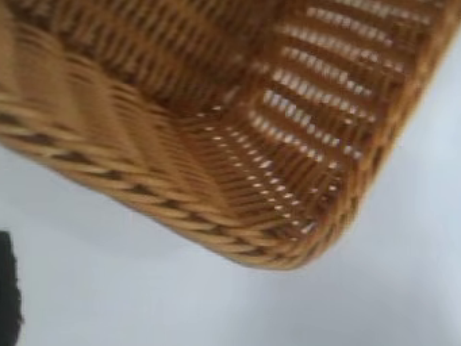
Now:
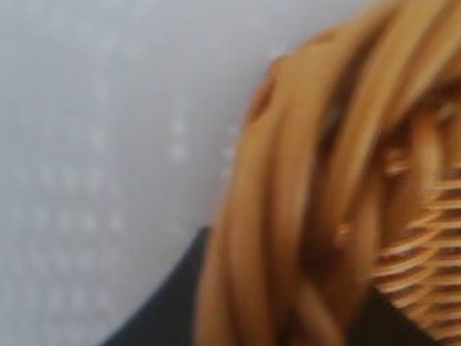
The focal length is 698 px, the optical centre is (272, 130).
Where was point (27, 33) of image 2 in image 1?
out of view
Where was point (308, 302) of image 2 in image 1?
on the gripper
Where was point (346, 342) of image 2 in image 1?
on the gripper
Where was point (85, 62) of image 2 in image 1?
out of view
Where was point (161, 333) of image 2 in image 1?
on the gripper
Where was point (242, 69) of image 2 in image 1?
out of view
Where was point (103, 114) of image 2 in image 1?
out of view
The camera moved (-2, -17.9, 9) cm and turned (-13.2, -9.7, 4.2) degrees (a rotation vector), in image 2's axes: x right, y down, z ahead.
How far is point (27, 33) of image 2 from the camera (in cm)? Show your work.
Same point in image 1: out of view, so can't triangulate
Depth by eye ≈ 14.5 cm
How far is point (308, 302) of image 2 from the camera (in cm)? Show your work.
Same point in image 1: it moves with the camera, so can't triangulate
Depth by eye ≈ 8.3 cm
